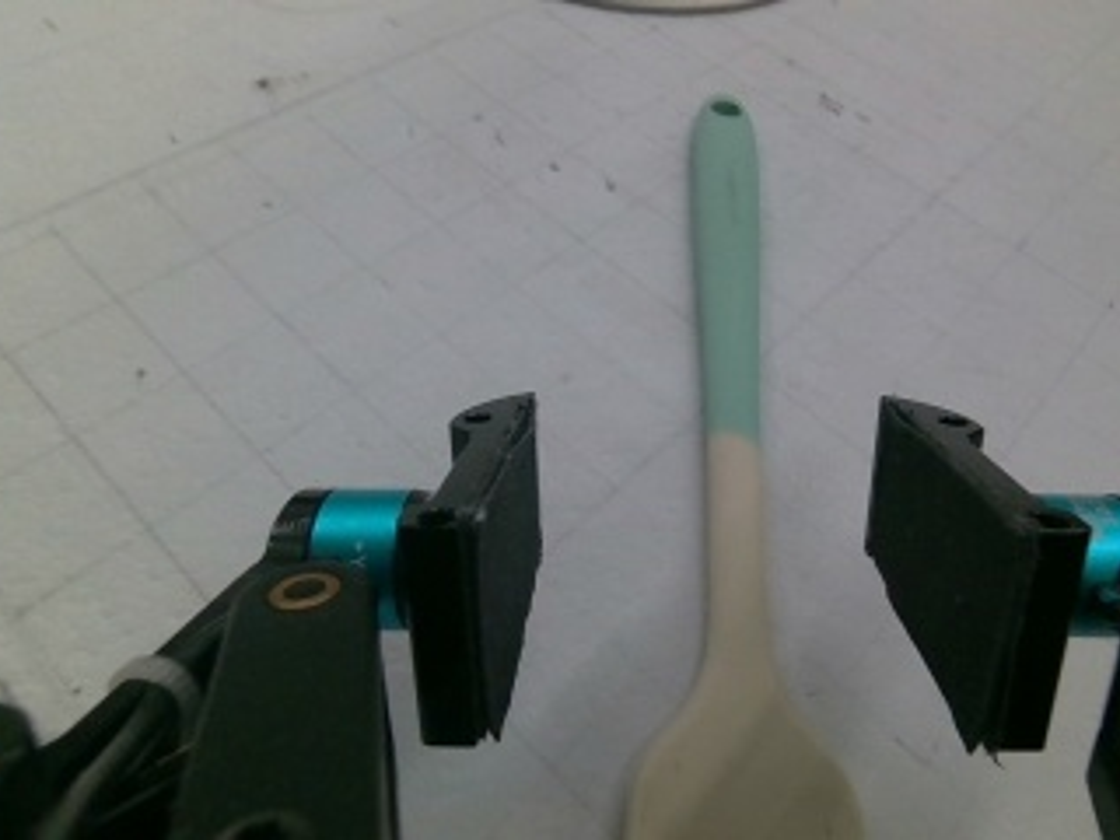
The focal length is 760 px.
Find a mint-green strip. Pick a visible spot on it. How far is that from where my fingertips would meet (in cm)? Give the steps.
Where the fingertips would meet: at (698, 469), depth ≈ 11.4 cm
Mint-green strip: at (722, 148), depth ≈ 18.8 cm
Ahead = object depth - fingertip depth = 18.8 - 11.4 = 7.4 cm
Right of the fingertips ≈ 1.2 cm
Down from the fingertips ≈ -7.5 cm
Straight-line distance = √(ahead² + right² + down²) = √(7.4² + 1.2² + (-7.5)²) = 10.6 cm
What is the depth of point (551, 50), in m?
0.208
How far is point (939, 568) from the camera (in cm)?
8.3
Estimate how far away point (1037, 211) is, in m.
0.193
